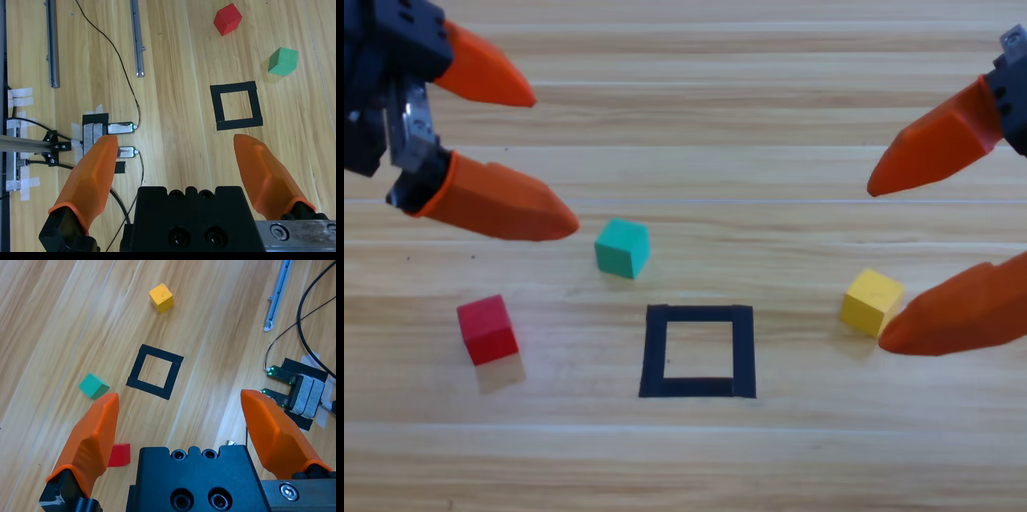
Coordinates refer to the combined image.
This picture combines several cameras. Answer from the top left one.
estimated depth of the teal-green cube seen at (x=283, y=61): 42.2 centimeters.
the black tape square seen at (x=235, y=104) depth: 45.1 centimeters.
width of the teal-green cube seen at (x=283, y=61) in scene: 5.6 centimeters.
